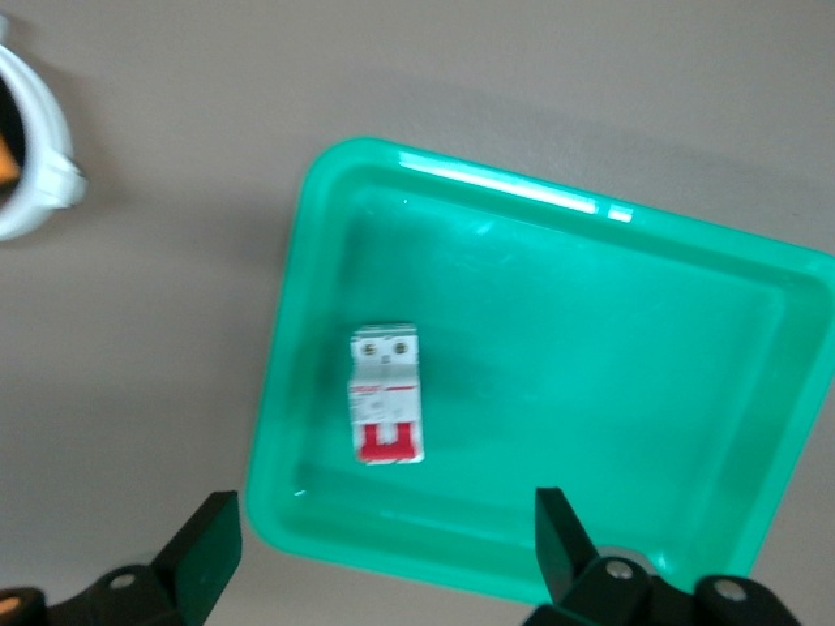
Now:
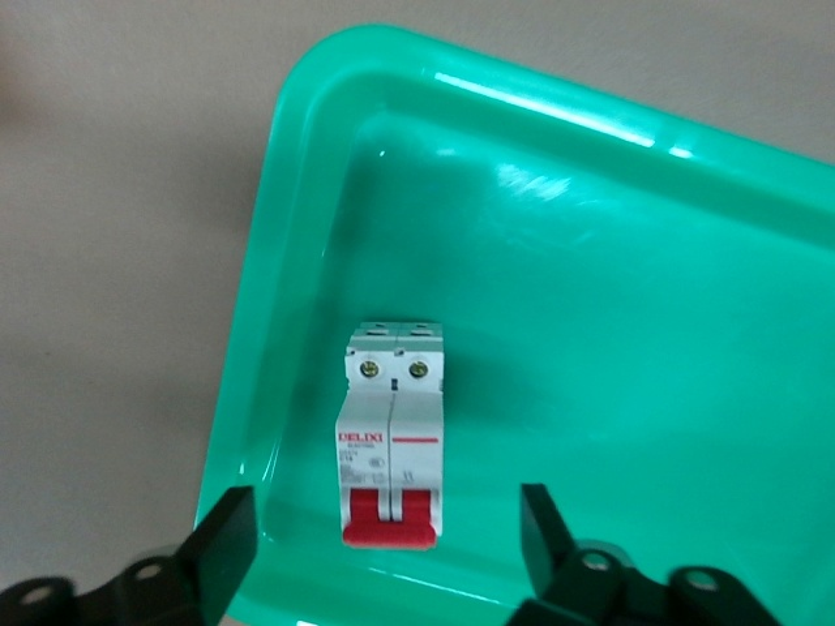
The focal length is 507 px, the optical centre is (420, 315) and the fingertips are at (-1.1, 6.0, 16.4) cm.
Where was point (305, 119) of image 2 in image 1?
[321, 194]
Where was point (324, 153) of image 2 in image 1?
[333, 215]
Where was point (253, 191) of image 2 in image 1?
[285, 242]
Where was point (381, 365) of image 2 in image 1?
[376, 347]
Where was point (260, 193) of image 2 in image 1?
[292, 243]
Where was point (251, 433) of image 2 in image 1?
[288, 405]
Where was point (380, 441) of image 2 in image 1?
[378, 390]
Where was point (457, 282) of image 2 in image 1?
[424, 294]
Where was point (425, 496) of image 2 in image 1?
[411, 425]
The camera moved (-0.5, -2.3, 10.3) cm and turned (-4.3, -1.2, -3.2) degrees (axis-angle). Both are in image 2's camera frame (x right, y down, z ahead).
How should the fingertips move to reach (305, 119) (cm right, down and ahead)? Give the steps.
Same point in image 1: (321, 194)
Lens distortion: small
With the camera's turn undone = (321, 194) rotated by (4.3, 1.2, 3.2) degrees = (338, 148)
Disparity in x = 338 - 305 = 33 px
Pixels from centre = 338 - 420 = -82 px
Depth = (focal length × move right - pixels from centre × move ahead) / disparity = (507 × (-0.5) - (-82) × 10.3) / 33 = (-253.5 - (-844.6)) / 33 = 591.1 / 33 = 17.9 cm
Right of the camera = (x - centre x) × depth / focal length = (305 - 420) × 17.9 / 507 = -4.1 cm
Down from the camera = (y - centre y) × depth / focal length = (119 - 315) × 17.9 / 507 = -6.9 cm
Offset = (right, down, depth) - fingertips = (-4.1, -6.9, 17.9) - (-1.1, 6.0, 16.4) = (-3.0, -12.9, 1.5) cm
If I closed now, would that point be between the fingertips? no
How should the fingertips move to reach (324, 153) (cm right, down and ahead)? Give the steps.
Same point in image 1: (333, 215)
Lens distortion: small
With the camera's turn undone = (333, 215) rotated by (4.3, 1.2, 3.2) degrees = (349, 171)
Disparity in x = 349 - 324 = 25 px
Pixels from centre = 349 - 420 = -71 px
Depth = (focal length × move right - pixels from centre × move ahead) / disparity = (507 × (-0.5) - (-71) × 10.3) / 25 = (-253.5 - (-731.3)) / 25 = 477.8 / 25 = 19.1 cm
Right of the camera = (x - centre x) × depth / focal length = (324 - 420) × 19.1 / 507 = -3.6 cm
Down from the camera = (y - centre y) × depth / focal length = (153 - 315) × 19.1 / 507 = -6.1 cm
Offset = (right, down, depth) - fingertips = (-3.6, -6.1, 19.1) - (-1.1, 6.0, 16.4) = (-2.5, -12.1, 2.7) cm
If I closed now, would that point be between the fingertips? no
